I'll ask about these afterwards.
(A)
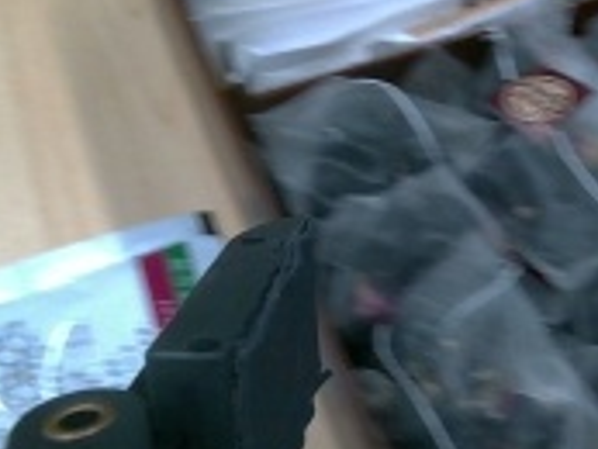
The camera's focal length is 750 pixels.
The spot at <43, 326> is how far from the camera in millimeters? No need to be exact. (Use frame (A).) Around 217 millimetres
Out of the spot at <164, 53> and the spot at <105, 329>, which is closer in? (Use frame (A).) The spot at <105, 329>
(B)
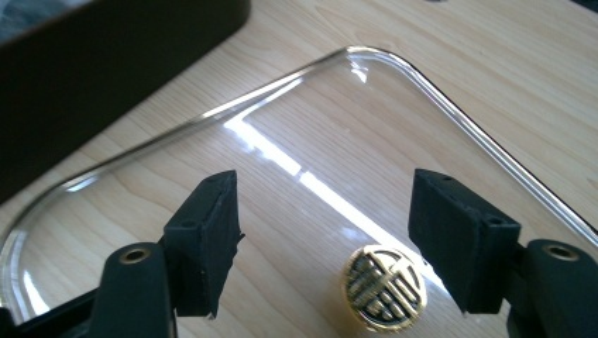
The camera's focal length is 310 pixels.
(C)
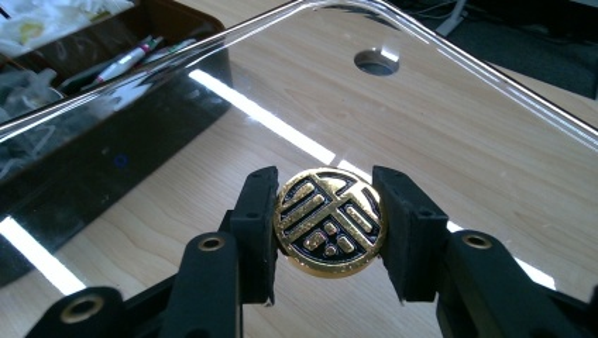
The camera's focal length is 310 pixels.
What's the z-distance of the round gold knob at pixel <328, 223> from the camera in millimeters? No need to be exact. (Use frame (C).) Around 86 millimetres
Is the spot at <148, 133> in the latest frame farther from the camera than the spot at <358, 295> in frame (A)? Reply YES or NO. YES
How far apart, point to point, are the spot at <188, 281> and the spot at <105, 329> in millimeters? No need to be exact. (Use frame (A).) Around 25 millimetres
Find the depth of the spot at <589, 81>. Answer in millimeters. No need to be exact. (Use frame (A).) Around 176 millimetres
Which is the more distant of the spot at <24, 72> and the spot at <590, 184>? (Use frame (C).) The spot at <590, 184>
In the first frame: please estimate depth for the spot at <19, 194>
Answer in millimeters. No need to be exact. Around 239 millimetres
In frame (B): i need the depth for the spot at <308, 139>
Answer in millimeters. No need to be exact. Around 181 millimetres
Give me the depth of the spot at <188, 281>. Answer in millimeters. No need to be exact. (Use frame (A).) Around 220 millimetres
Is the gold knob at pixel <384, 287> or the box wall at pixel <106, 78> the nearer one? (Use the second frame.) The gold knob
